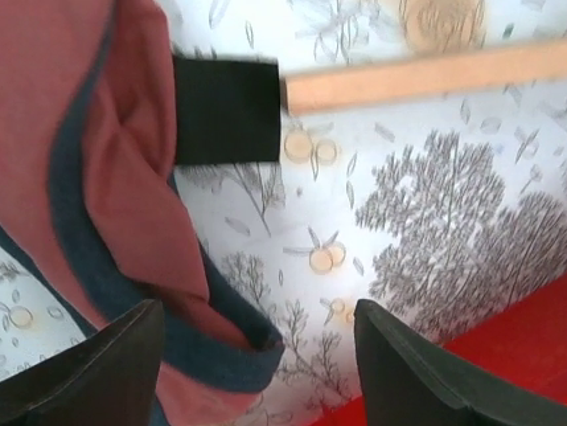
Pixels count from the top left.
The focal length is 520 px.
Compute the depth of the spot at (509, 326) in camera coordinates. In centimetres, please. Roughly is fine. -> 21 centimetres, roughly.
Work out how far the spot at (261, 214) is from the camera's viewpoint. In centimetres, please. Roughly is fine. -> Approximately 20 centimetres.
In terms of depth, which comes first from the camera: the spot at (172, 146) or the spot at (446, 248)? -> The spot at (172, 146) is nearer the lens.
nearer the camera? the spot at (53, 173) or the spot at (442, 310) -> The spot at (53, 173) is nearer.
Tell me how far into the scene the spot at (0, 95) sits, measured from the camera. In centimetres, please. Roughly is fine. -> I'd say 15 centimetres.
